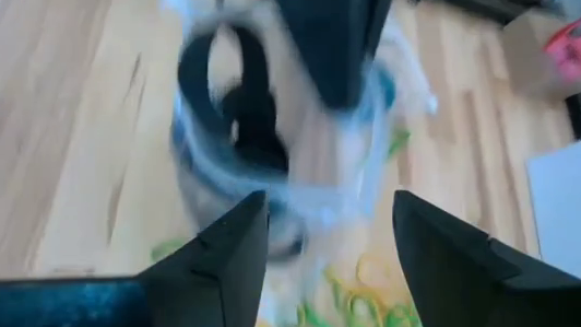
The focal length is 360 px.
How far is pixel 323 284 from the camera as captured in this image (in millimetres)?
319

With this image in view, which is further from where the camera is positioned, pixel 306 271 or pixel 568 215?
pixel 568 215

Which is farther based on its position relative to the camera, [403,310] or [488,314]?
[403,310]

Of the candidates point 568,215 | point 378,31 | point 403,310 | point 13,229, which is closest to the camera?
point 378,31

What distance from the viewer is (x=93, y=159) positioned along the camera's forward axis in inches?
11.45

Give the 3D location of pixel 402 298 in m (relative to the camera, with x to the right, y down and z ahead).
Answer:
(0.108, 0.129, 0.340)

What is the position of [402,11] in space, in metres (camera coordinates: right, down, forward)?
(0.152, -0.206, 0.471)

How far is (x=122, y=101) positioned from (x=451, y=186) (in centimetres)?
35.3

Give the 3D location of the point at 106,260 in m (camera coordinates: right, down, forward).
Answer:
(-0.137, 0.073, 0.272)

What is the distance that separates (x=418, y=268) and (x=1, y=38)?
0.36 meters

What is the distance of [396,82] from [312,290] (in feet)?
0.85

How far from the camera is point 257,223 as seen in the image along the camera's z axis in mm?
84

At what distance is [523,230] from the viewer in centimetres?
41.8

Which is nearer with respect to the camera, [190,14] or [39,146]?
[39,146]

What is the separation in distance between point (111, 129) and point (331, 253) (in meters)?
0.22

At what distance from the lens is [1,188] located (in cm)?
26.5

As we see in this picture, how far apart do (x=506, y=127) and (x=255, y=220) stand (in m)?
0.49

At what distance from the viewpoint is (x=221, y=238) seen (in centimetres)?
7.5

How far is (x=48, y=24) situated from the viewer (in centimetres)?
31.2

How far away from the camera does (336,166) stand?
0.36m

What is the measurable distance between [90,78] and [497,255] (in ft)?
1.10

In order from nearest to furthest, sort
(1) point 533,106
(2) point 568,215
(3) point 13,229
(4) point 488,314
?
(4) point 488,314
(3) point 13,229
(2) point 568,215
(1) point 533,106

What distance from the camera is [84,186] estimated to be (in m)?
0.28
